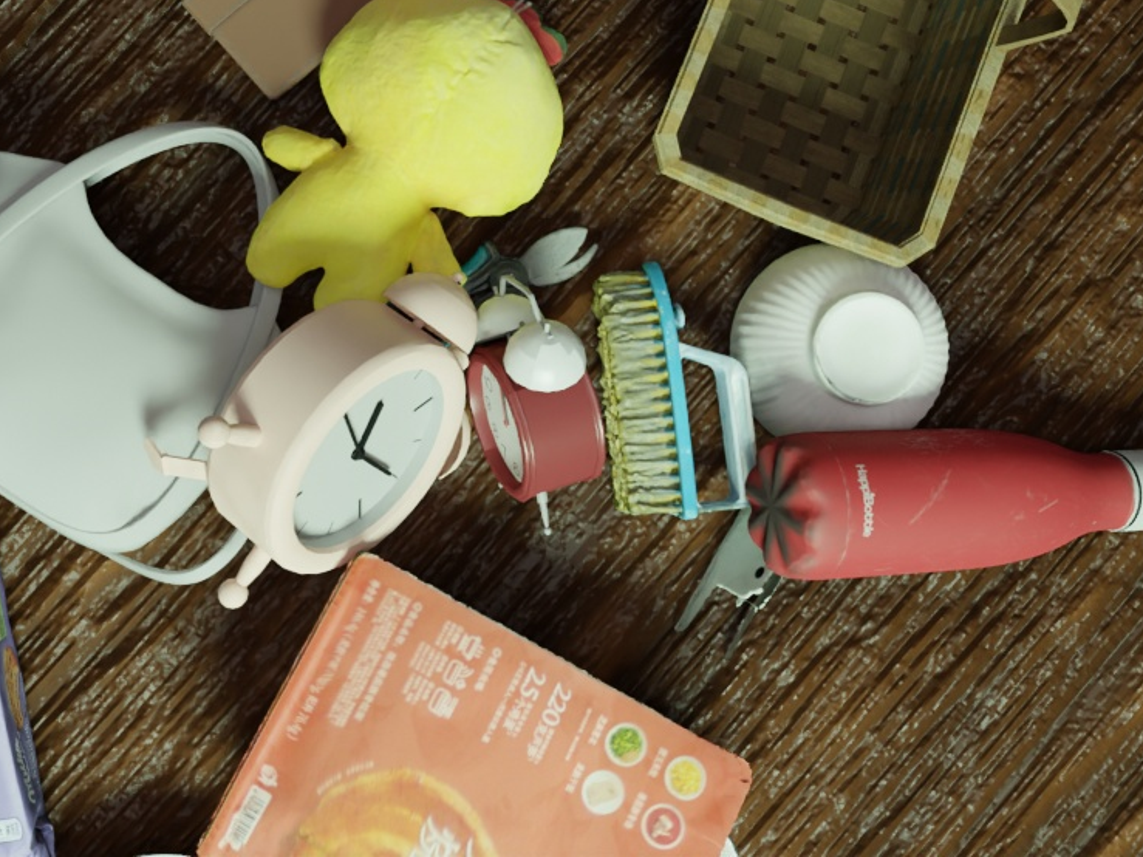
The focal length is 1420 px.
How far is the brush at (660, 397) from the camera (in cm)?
75.5
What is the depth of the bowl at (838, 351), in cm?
75.7
